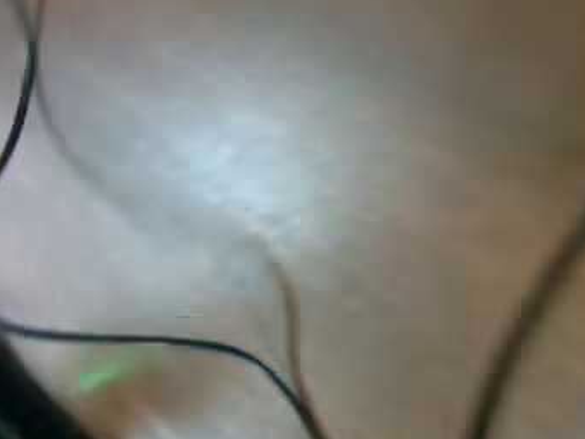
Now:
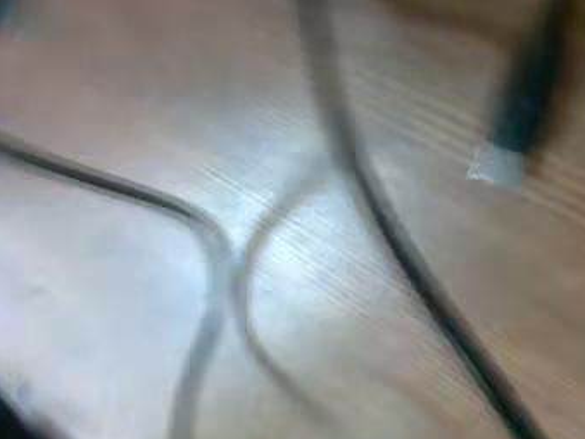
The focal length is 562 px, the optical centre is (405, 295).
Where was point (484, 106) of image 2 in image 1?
out of view
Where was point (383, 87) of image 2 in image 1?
out of view
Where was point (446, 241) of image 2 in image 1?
[343, 42]
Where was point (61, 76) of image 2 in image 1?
out of view
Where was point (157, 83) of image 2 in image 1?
out of view
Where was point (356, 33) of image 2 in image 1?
out of view
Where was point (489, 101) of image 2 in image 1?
out of view
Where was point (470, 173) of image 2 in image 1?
out of view
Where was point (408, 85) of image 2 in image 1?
out of view
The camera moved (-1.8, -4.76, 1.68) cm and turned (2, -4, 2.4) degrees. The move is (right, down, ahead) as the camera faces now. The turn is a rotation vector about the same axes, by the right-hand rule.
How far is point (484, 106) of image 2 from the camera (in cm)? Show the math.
Same point in image 1: out of view, so can't triangulate
Depth by eye ≈ 11.6 cm
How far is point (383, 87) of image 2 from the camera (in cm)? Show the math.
Same point in image 1: out of view, so can't triangulate
Depth by eye ≈ 12.8 cm
